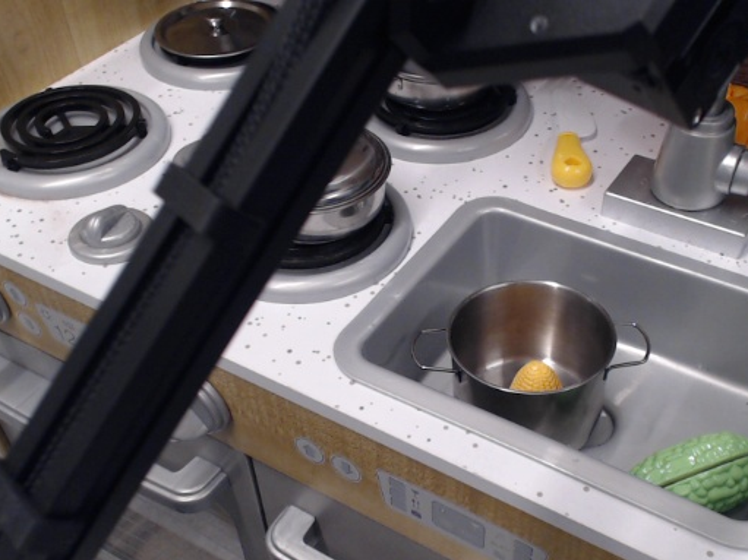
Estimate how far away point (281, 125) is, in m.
0.172
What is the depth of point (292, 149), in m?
0.177
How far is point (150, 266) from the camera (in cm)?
18.1
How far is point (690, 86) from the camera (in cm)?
19.4
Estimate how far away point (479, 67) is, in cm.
18.0
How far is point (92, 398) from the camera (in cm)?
18.1
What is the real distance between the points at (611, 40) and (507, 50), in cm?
2.1
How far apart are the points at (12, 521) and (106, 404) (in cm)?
3.3
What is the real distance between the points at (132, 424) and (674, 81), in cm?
13.4
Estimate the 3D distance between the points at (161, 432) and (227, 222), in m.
0.049
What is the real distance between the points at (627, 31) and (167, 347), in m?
0.108
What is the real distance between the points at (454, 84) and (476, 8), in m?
0.016
